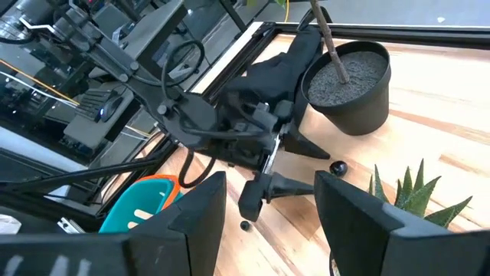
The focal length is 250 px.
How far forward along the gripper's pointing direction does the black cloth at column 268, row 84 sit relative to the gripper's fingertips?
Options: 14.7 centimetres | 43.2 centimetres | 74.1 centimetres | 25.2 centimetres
43.2 centimetres

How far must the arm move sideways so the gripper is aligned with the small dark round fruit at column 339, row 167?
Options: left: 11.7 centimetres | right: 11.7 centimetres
right: 11.7 centimetres

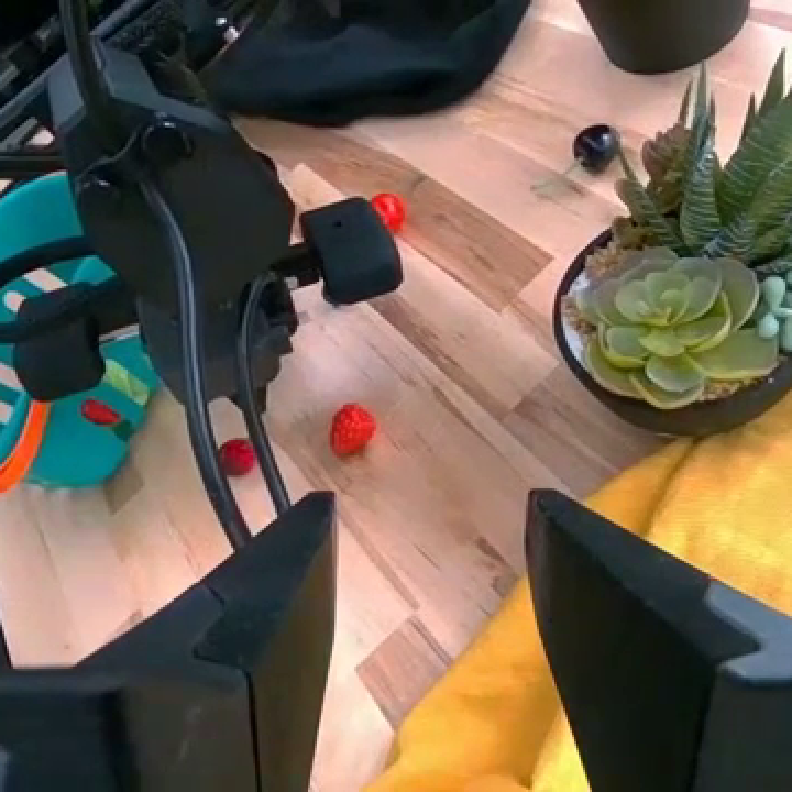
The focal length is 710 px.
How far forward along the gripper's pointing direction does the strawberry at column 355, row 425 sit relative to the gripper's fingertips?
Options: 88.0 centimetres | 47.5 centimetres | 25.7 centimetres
25.7 centimetres

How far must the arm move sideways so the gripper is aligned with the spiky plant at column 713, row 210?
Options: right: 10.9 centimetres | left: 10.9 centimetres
right: 10.9 centimetres

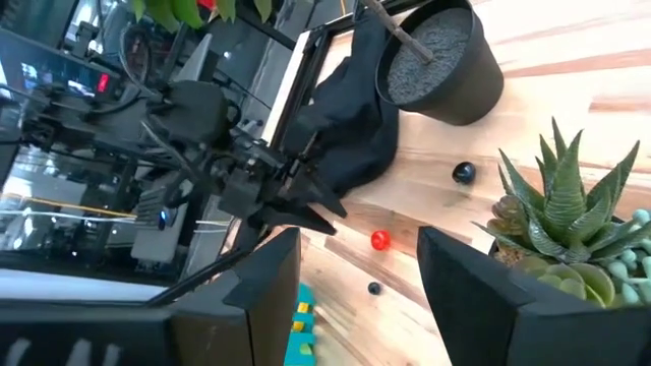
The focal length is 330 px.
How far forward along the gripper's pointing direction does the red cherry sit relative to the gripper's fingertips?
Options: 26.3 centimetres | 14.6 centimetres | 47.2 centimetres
26.3 centimetres

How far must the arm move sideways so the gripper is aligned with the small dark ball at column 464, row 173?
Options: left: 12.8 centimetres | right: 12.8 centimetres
right: 12.8 centimetres

